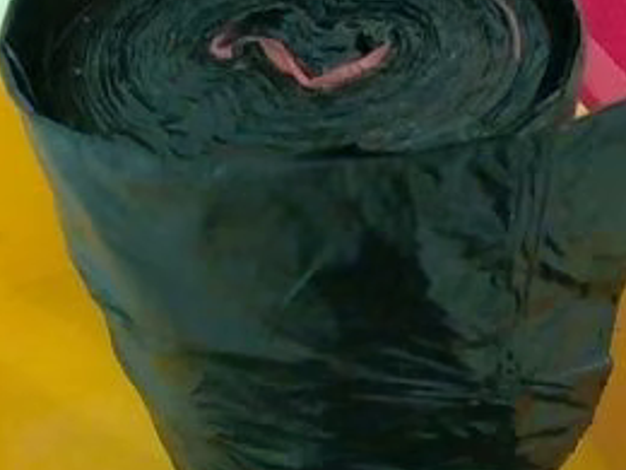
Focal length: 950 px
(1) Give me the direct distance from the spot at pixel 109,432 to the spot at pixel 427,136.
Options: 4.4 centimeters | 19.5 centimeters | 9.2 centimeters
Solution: 19.5 centimeters
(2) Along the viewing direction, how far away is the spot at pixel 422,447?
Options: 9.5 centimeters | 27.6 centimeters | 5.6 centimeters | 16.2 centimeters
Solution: 9.5 centimeters
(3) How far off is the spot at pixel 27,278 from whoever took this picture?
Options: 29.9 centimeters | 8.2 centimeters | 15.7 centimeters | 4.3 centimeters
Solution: 29.9 centimeters
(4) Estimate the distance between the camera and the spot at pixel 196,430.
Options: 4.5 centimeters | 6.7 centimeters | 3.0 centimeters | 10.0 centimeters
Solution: 10.0 centimeters
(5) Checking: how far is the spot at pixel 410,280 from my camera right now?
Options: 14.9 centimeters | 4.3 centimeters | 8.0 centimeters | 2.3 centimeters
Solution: 8.0 centimeters
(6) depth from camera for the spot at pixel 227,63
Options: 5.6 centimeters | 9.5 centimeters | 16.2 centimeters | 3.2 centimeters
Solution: 9.5 centimeters
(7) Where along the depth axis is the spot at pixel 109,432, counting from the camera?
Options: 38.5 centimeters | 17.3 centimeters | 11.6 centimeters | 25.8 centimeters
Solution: 25.8 centimeters
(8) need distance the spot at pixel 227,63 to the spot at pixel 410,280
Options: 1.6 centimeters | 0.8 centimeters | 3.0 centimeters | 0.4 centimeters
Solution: 3.0 centimeters
